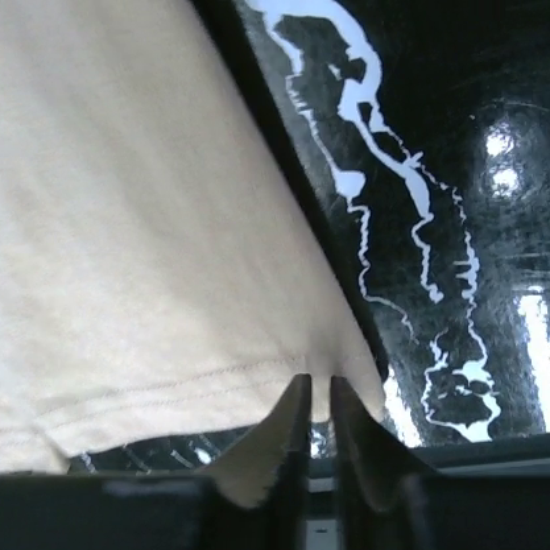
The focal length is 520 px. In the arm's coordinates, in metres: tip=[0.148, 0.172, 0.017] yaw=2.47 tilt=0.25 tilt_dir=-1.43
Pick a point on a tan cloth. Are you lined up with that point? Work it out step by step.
Tan cloth: at (107, 243)
Where the gripper would land: (324, 372)
Error right in the picture ≈ -0.058 m
Error up in the picture ≈ 0.039 m
Picture right, in the arm's axes = (cos(yaw), sin(yaw)) = (cos(2.47), sin(2.47)) = (-0.783, 0.622)
Picture up, in the arm's axes = (-sin(yaw), cos(yaw)) = (-0.622, -0.783)
Move = error right * picture right + error up * picture up = -0.058 * (-0.783, 0.622) + 0.039 * (-0.622, -0.783) = (0.021, -0.067) m
Target = tip + move = (0.148, 0.172) + (0.021, -0.067) = (0.169, 0.105) m
Distance to move = sqrt(0.021^2 + (-0.067)^2) = 0.070 m
Lined up (within 0.02 m)? 0.070 >= 0.02, so no
